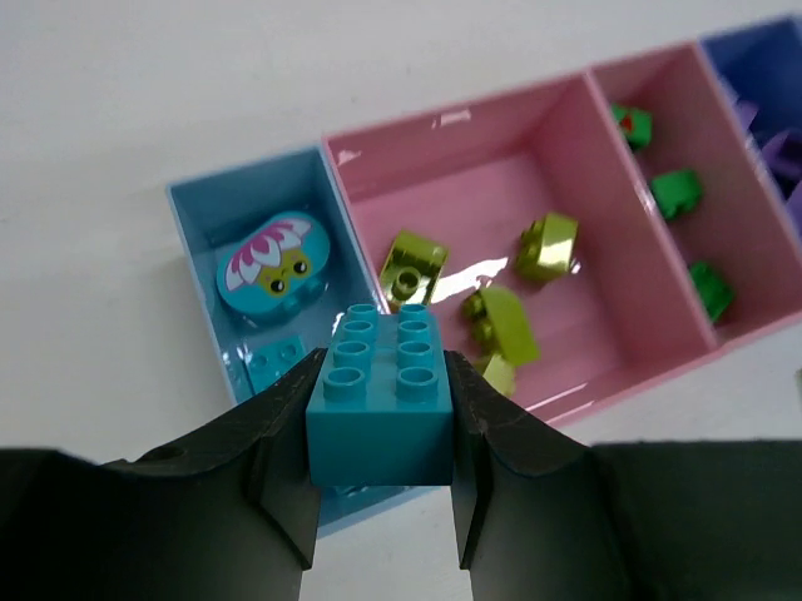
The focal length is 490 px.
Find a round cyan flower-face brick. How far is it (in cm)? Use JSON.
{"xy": [270, 262], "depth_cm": 25.3}
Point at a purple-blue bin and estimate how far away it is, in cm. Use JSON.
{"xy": [765, 63], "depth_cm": 31.1}
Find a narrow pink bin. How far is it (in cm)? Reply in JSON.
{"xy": [738, 251], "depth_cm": 29.1}
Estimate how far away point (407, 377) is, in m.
0.11
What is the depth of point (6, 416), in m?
0.26
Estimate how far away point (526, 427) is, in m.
0.09
